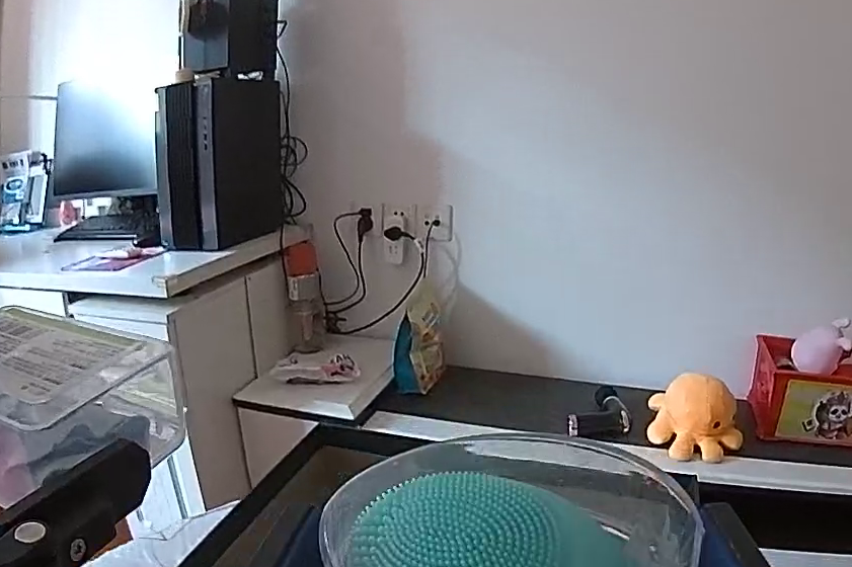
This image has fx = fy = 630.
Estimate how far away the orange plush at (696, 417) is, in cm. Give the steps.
Physical size ≈ 16.4 cm
Edges: (652, 417), (736, 417)
Apparent size = 736 - 652 = 84 px
Distance from the camera = focal length · physical size / apparent size = 630 · 16.4 / 84 = 123.0 cm
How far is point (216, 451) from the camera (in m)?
1.206
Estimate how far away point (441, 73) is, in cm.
130.9
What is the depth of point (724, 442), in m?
1.151
